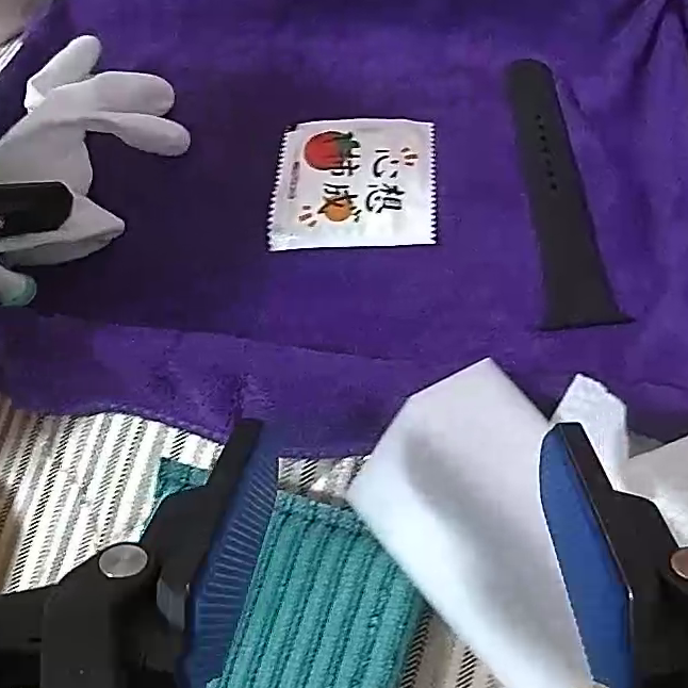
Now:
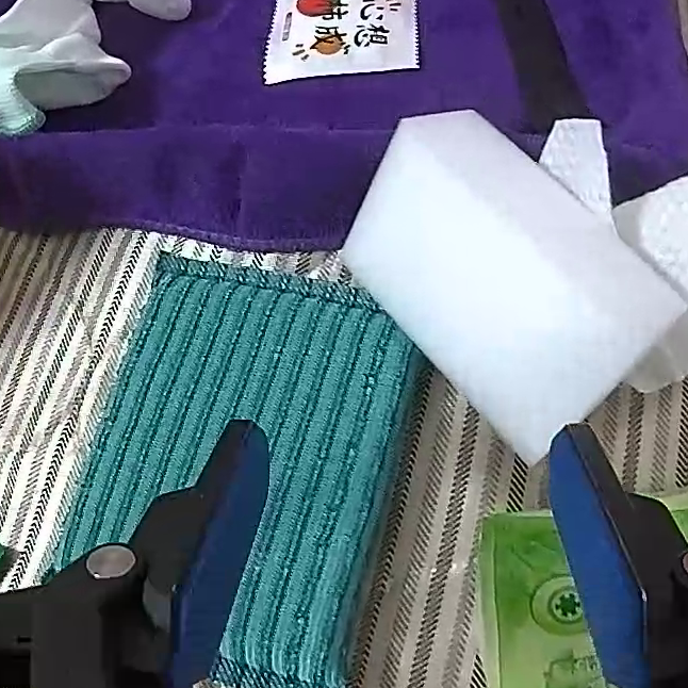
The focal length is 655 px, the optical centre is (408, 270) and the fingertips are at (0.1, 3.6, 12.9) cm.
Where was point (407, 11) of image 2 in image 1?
[423, 166]
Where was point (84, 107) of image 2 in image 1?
[77, 263]
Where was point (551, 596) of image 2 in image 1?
out of view
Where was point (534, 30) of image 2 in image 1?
[561, 201]
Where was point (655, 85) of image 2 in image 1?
out of view
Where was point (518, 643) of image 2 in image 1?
out of view
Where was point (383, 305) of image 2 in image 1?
[387, 548]
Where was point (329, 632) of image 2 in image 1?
out of view
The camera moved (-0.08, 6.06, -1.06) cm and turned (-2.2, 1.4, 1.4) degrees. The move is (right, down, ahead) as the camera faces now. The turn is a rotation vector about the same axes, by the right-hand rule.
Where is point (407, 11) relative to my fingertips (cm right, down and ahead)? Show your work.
In image 1: (423, 166)
Lens distortion: too large to triangulate
Estimated depth ≈ 26.9 cm
Right of the camera ≈ -0.1 cm
Down from the camera ≈ -11.3 cm
Offset = (right, down, depth) - fingertips = (-0.1, -11.3, 26.9) - (0.1, 3.6, 12.9) = (-0.2, -14.9, 14.0) cm
Between the fingers? no
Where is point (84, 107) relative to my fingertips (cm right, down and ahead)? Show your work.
In image 1: (77, 263)
Lens distortion: too large to triangulate
Estimated depth ≈ 26.1 cm
Right of the camera ≈ -14.5 cm
Down from the camera ≈ -7.3 cm
Offset = (right, down, depth) - fingertips = (-14.5, -7.3, 26.1) - (0.1, 3.6, 12.9) = (-14.6, -10.9, 13.2) cm
Between the fingers? no
